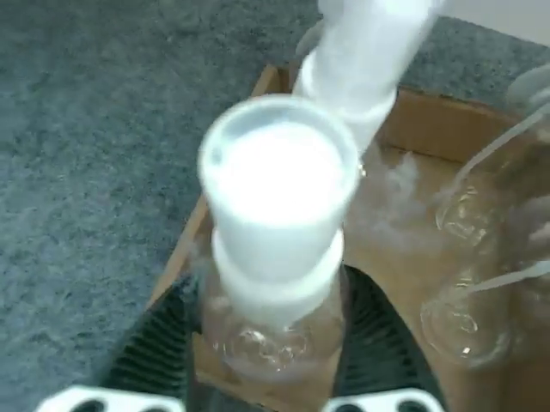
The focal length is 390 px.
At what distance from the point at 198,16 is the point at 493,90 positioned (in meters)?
0.208

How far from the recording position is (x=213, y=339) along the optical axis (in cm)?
9.8

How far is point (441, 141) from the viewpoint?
0.211 meters

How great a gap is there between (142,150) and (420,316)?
0.582 ft

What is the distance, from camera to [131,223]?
20.9 cm

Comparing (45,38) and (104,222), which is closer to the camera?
(104,222)

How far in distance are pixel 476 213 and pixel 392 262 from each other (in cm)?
5.4

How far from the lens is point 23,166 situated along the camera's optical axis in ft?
0.743

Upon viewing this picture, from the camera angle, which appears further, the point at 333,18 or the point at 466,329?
the point at 466,329

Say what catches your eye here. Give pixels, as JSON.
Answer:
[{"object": "capped bottle", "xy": [271, 215]}]

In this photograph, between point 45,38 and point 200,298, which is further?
point 45,38

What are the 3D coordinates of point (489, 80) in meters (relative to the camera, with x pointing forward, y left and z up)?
(0.247, -0.130, 0.080)

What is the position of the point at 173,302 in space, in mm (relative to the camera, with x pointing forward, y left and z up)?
(102, 29, -25)

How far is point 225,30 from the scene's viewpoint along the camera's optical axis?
276 millimetres

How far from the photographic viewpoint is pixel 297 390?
0.533ft

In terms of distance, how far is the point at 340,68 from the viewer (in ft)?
0.267

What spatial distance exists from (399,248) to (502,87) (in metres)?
0.133

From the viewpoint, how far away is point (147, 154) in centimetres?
22.9
